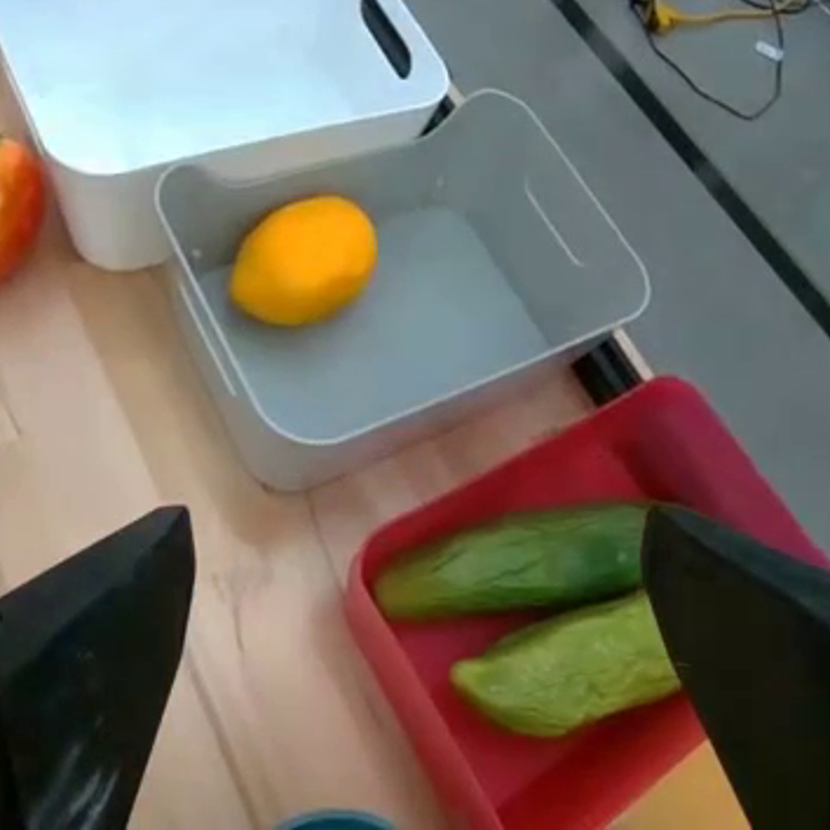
Q1. Tapping the red basket at 650,451 on its right edge sends it which way, away from the centre or toward the centre of the image?
A1. toward the centre

Q2. To get the red basket at 650,451 out of the picture by the shortest sideways route, do I slide it right or left?
A2. right

